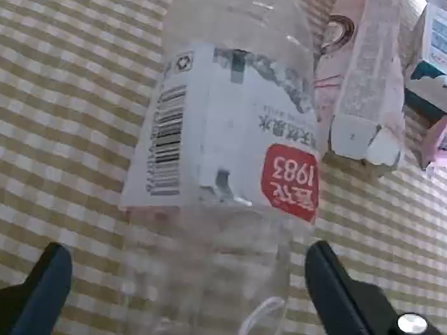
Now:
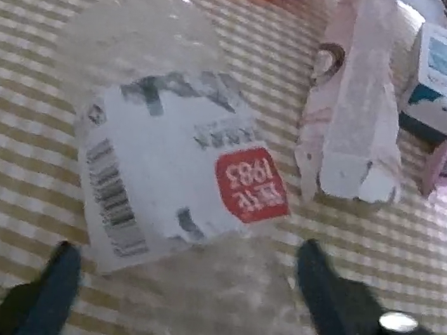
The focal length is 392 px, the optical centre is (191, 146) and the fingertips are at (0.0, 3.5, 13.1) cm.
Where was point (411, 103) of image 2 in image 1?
[413, 78]
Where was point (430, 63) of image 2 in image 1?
[433, 42]
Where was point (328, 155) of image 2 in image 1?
[340, 117]
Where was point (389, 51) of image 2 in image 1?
[397, 26]
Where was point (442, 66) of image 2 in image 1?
[445, 47]
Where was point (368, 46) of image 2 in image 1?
[378, 19]
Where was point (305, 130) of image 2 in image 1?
[316, 94]
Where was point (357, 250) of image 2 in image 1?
[360, 211]
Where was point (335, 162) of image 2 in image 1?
[346, 124]
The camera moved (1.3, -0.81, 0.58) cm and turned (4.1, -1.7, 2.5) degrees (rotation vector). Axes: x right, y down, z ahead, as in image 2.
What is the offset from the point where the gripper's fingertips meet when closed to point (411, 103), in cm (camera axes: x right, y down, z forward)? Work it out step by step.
Same point in image 1: (413, 78)
Lens distortion: too large to triangulate
Depth ≈ 22.9 cm
Right of the camera ≈ 14.6 cm
Down from the camera ≈ -2.9 cm
From the fingertips = (right, down, depth) - fingertips = (14.6, -2.9, 22.9) - (0.0, 3.5, 13.1) = (14.6, -6.4, 9.8) cm
Between the fingers? no
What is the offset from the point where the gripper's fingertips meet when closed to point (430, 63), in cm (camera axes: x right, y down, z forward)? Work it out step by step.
Same point in image 1: (433, 42)
Lens distortion: too large to triangulate
Depth ≈ 23.3 cm
Right of the camera ≈ 16.7 cm
Down from the camera ≈ -5.8 cm
From the fingertips = (right, down, depth) - fingertips = (16.7, -5.8, 23.3) - (0.0, 3.5, 13.1) = (16.7, -9.3, 10.2) cm
Between the fingers? no
